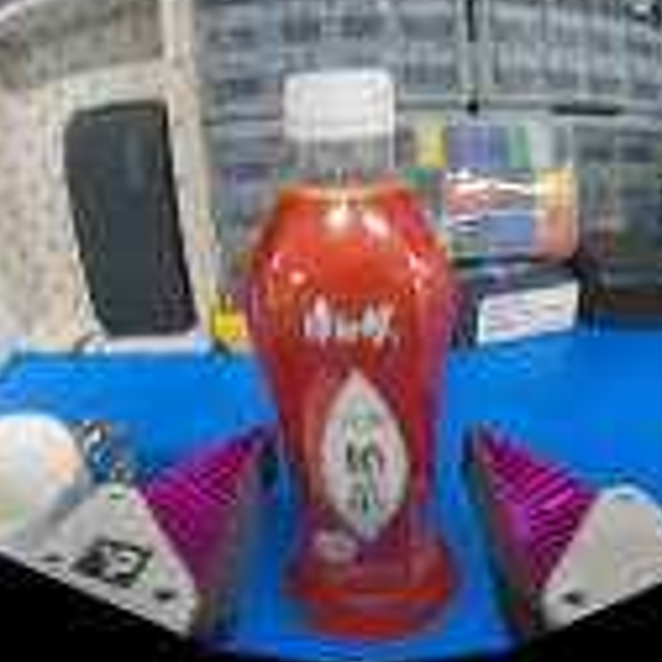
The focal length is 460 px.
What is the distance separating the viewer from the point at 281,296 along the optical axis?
0.12 m

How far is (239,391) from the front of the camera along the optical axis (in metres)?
0.37

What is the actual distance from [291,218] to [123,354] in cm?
37.5

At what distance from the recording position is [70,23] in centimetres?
32.6

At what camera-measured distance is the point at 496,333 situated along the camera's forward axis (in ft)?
1.28

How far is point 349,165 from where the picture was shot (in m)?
0.11

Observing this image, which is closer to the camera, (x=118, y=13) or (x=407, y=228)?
(x=407, y=228)

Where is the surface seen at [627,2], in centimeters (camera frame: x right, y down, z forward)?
(34.5, -36.6, 34.2)

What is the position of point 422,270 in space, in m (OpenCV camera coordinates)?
(0.023, -0.015, 0.112)

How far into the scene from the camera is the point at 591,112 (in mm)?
415

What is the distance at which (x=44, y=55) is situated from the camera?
13.48 inches

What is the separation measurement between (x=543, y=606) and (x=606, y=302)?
38.0 centimetres

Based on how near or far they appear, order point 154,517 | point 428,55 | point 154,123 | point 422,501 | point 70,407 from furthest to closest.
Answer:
1. point 428,55
2. point 70,407
3. point 154,123
4. point 422,501
5. point 154,517

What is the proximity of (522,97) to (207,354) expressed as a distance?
41.4cm

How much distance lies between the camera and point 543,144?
39.5 centimetres

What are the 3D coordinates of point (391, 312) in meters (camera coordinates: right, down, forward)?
(0.015, -0.004, 0.113)

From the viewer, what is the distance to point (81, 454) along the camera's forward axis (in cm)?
18.8

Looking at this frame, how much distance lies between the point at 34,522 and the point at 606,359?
41.5cm

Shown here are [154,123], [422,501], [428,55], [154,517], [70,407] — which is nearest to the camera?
[154,517]

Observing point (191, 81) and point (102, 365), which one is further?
point (102, 365)

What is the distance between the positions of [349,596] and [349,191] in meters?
0.18

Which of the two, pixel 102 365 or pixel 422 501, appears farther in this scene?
pixel 102 365

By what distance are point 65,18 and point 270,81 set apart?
0.753 ft
